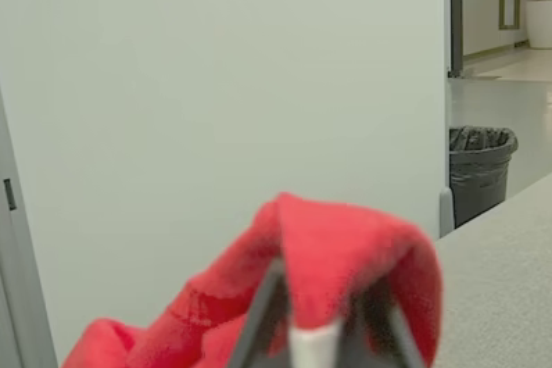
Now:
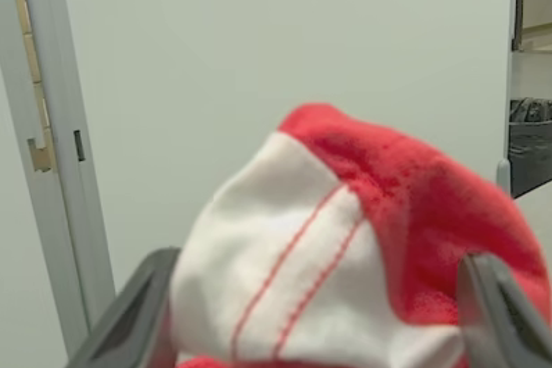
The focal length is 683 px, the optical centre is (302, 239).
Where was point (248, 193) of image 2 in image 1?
moved
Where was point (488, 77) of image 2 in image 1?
[426, 109]
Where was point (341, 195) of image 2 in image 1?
moved
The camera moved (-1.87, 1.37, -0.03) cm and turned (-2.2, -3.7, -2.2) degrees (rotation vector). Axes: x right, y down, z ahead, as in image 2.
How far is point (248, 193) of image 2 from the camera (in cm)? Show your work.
Match in image 1: it moved, so can't triangulate
Estimated depth ≈ 8.6 cm
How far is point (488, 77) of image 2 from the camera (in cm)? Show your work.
Match in image 1: (426, 109)
Lens distortion: small
With the camera's turn undone = (426, 109) rotated by (2.2, 3.7, 2.2) degrees = (479, 85)
Parallax in x = 479 − 488 = -9 px, too small to triangulate
Estimated depth ≈ 131.7 cm
